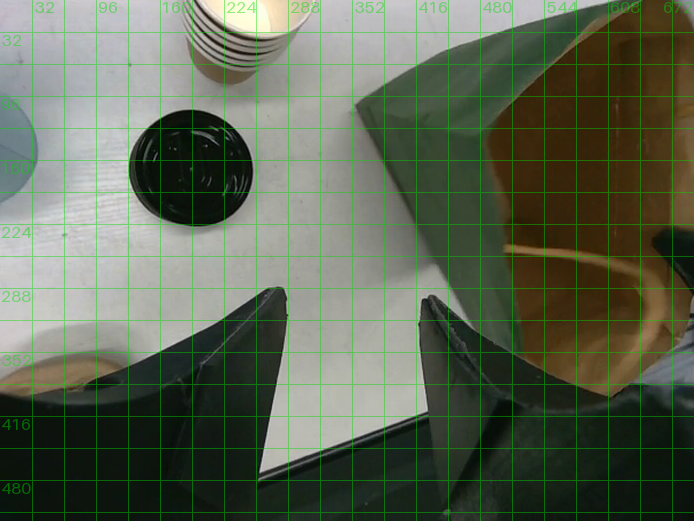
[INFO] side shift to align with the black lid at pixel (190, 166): Left by 0.140 meters.
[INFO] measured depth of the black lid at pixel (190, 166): 0.364 meters.
